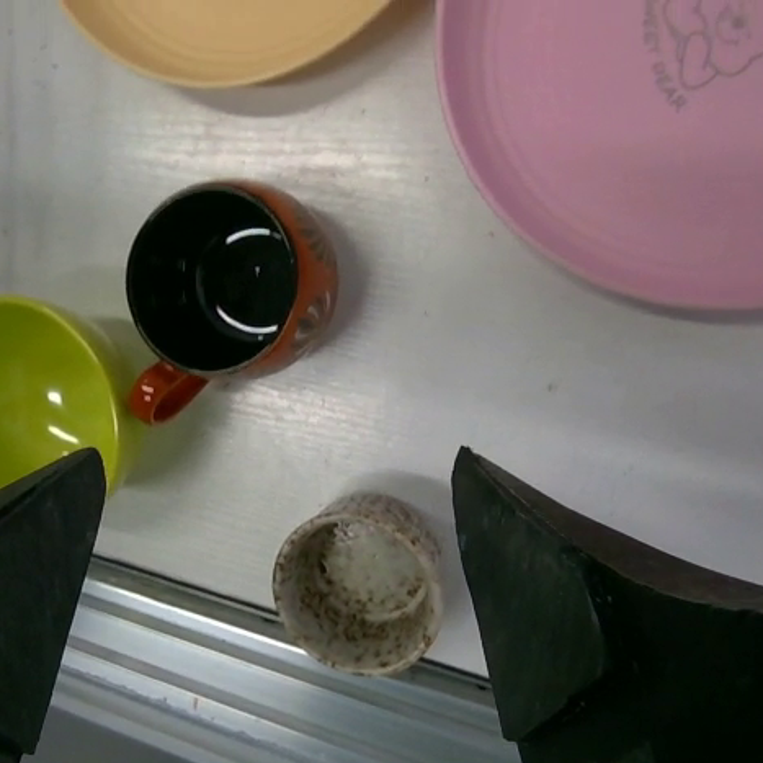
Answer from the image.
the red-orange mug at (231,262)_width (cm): 8.3
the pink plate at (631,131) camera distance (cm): 23.9
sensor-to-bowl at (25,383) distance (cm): 32.2
